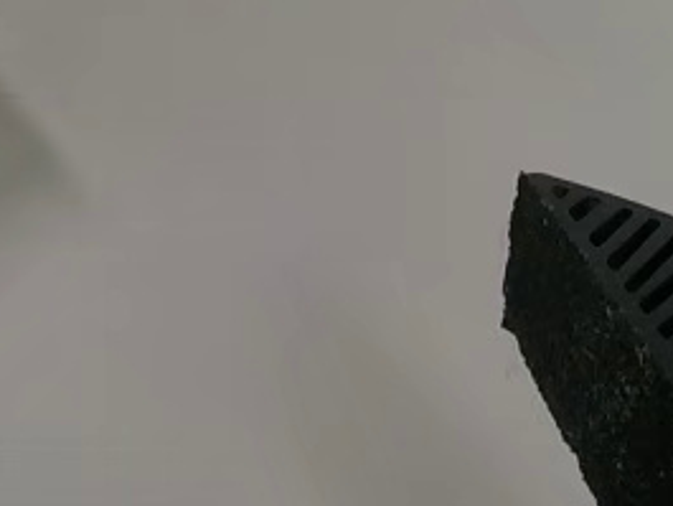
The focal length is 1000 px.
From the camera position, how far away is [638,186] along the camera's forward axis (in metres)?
0.35

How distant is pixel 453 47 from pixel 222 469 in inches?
6.29

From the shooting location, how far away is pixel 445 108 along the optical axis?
1.103 feet

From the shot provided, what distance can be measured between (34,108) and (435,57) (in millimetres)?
134

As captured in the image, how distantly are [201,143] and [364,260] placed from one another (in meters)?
0.06

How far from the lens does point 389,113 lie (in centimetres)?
33.1

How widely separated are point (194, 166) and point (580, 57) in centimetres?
14.3

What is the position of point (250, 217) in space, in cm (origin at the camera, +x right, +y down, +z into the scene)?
(-2.7, -1.1, 31.0)

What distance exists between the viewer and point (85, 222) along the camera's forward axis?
296mm

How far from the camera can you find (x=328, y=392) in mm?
305

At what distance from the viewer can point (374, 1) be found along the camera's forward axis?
33.8cm

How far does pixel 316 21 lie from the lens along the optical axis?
0.33 m

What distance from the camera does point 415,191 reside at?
1.072 ft

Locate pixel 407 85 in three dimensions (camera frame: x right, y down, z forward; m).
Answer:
(0.023, -0.056, 0.334)

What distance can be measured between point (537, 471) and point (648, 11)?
0.557 ft

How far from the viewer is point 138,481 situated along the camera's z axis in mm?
285

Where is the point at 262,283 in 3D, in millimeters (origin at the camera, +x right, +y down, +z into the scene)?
(-23, 9, 307)

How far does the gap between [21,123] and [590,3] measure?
7.98 inches
